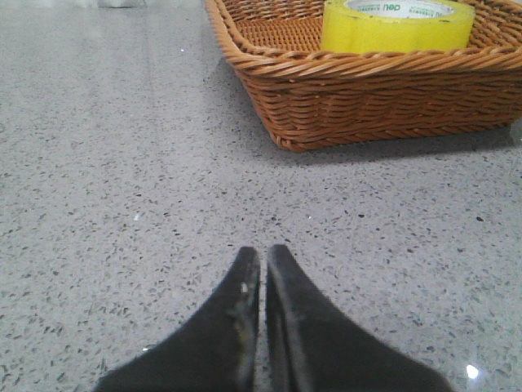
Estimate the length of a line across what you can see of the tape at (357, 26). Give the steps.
True span ≈ 10.3 cm
Opposite edges: (323, 26), (471, 26)
Span in pixels = 471 − 323 = 148 px
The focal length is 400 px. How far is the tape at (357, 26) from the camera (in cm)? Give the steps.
Distance = focal length × true span / span in pixels = 400 × 10.3 / 148 = 27.8 cm
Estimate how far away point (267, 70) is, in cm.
19.9
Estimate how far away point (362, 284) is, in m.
0.17
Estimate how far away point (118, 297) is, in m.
0.16
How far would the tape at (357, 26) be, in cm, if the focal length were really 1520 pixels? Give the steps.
Distance = focal length × true span / span in pixels = 1520 × 10.3 / 148 = 105.8 cm
